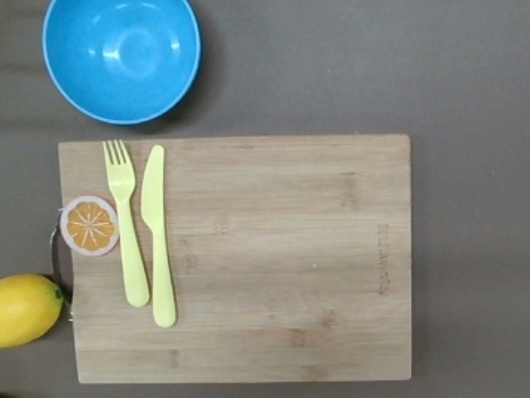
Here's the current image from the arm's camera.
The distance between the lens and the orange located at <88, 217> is 0.541 m.
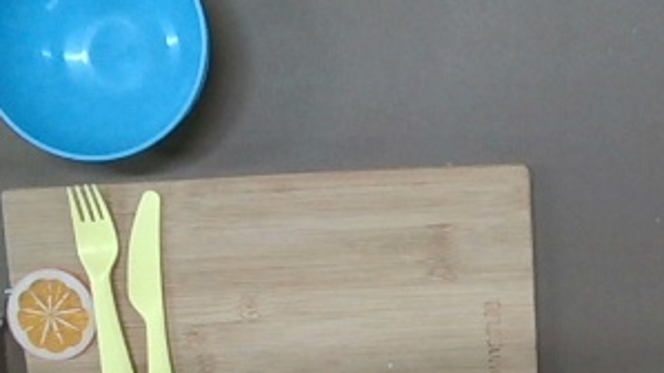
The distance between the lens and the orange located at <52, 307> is 0.539 m.
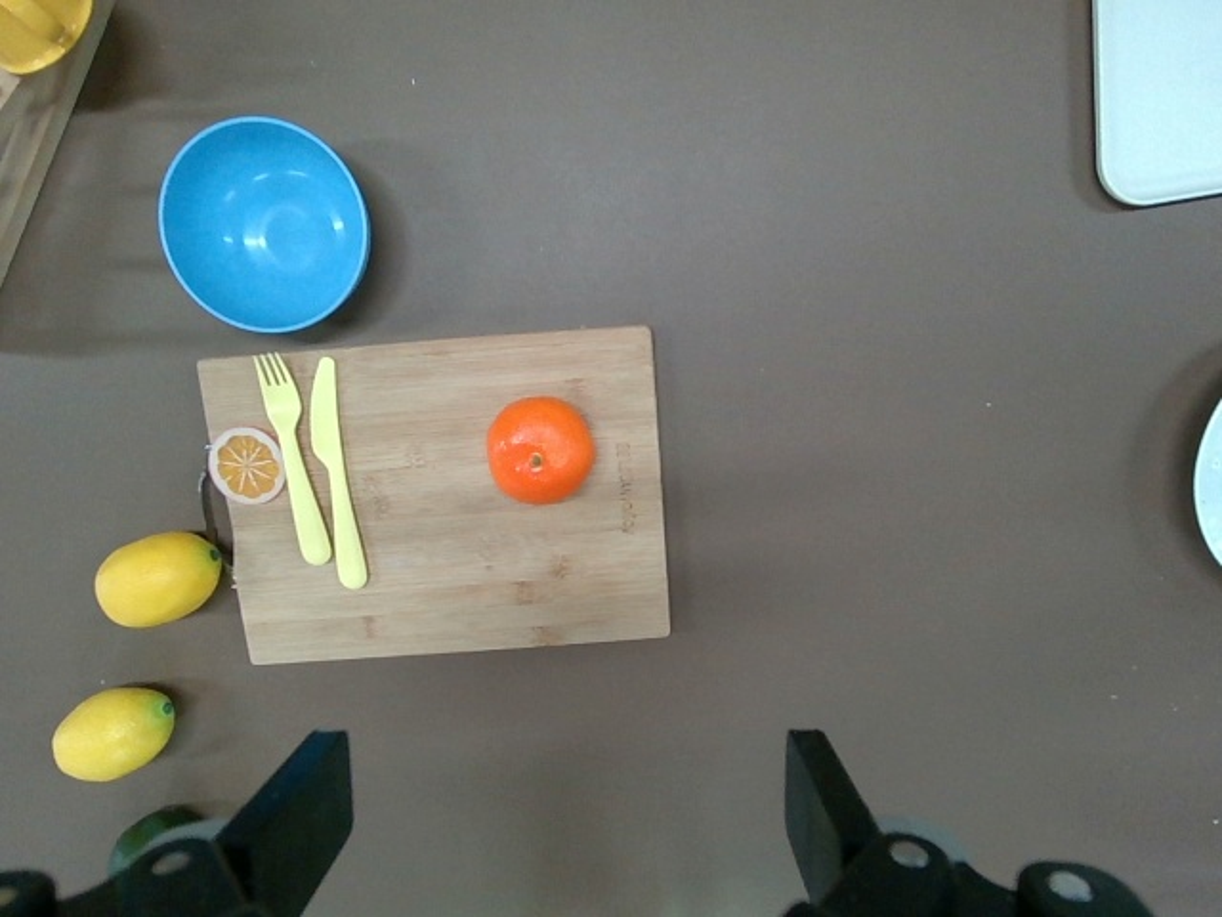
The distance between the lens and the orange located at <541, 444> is 0.493 m.
